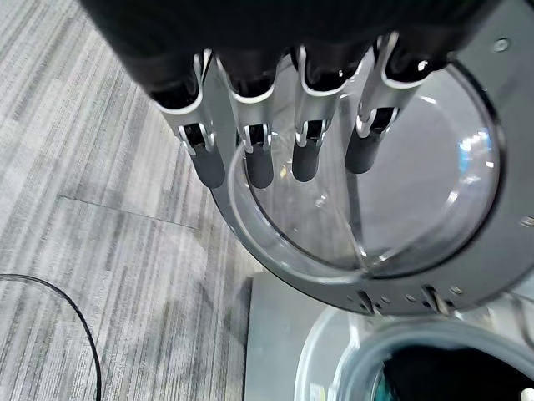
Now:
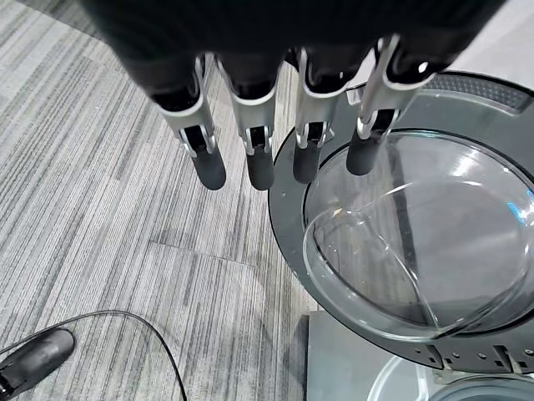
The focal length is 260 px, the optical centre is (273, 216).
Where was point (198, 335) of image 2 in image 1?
[125, 301]
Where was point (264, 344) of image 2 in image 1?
[203, 308]
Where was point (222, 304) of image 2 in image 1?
[155, 268]
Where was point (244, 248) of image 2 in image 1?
[184, 209]
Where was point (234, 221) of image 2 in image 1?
[171, 179]
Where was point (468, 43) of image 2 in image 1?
on the gripper
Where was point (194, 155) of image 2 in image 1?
on the gripper
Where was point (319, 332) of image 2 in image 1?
[263, 294]
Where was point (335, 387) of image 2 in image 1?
[275, 345]
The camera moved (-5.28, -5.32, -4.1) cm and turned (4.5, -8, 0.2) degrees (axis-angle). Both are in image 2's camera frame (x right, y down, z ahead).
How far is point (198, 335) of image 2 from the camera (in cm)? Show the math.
In image 1: (125, 301)
Lens distortion: small
Corrected for the turn = (125, 301) rotated by (-4.5, 8, -0.2) degrees = (167, 318)
Parallax in x = 167 - 198 = -31 px
Pixels from centre = 167 - 273 = -106 px
Depth = (focal length * move right - pixels from centre * move ahead) / parallax = (260 * (-5.28) - (-106) * (-4.1)) / (-31) = (-1372.8 - 434.6) / (-31) = -1807.4 / (-31) = 58.3 cm
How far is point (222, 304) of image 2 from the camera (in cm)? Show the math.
In image 1: (155, 268)
Lens distortion: small
Corrected for the turn = (155, 268) rotated by (-4.5, 8, -0.2) degrees = (195, 287)
Parallax in x = 195 - 222 = -27 px
Pixels from centre = 195 - 273 = -78 px
Depth = (focal length * move right - pixels from centre * move ahead) / parallax = (260 * (-5.28) - (-78) * (-4.1)) / (-27) = (-1372.8 - 319.8) / (-27) = -1692.6 / (-27) = 62.7 cm
